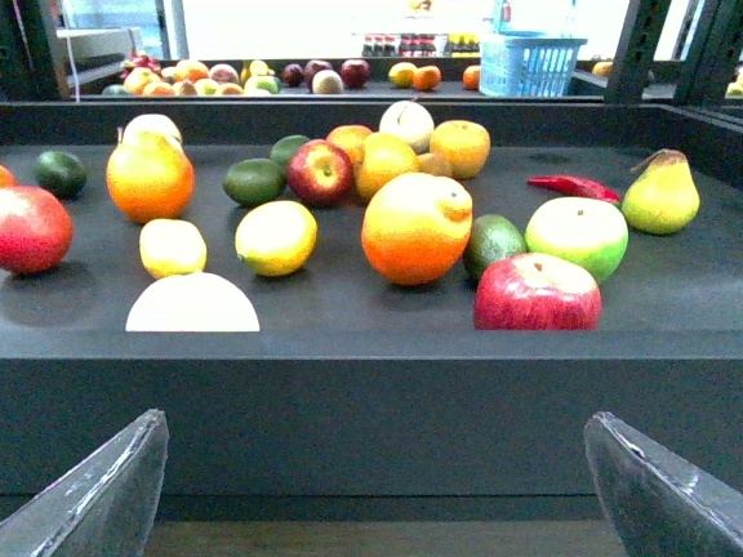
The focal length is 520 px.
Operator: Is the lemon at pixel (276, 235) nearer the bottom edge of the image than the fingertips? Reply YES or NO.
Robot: NO
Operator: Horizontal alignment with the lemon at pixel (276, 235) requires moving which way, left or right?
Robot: left
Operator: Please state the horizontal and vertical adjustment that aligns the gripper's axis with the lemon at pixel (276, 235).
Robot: 2.3 in to the left / 3.9 in down
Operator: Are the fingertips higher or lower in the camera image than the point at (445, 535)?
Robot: higher
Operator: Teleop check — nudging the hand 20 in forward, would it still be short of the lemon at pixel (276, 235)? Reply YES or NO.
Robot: NO
